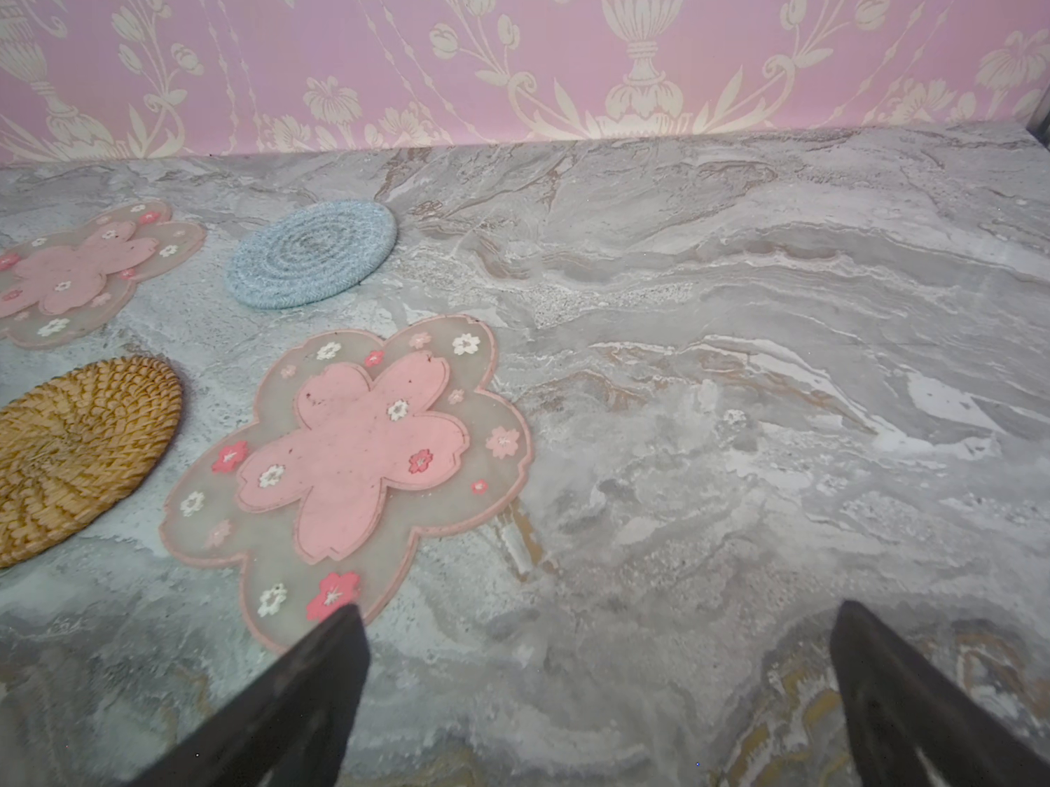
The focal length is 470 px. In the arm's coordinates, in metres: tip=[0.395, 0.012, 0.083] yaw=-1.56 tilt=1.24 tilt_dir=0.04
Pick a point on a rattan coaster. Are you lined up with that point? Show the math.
Rattan coaster: at (66, 451)
Going straight down, the gripper lands at: (609, 706)
Error right in the picture: about -0.250 m
Error up in the picture: about 0.099 m
Picture right, in the arm's axes = (cos(yaw), sin(yaw)) = (cos(-1.56), sin(-1.56)) = (0.011, -1.000)
Picture up, in the arm's axes = (-sin(yaw), cos(yaw)) = (1.000, 0.011)
Move = error right * picture right + error up * picture up = -0.250 * (0.011, -1.000) + 0.099 * (1.000, 0.011) = (0.096, 0.251) m
New position = tip + move = (0.395, 0.012) + (0.096, 0.251) = (0.491, 0.263) m
Distance to move = sqrt(0.096^2 + 0.251^2) = 0.269 m
Lined up (within 0.02 m)? 0.269 >= 0.02, so no
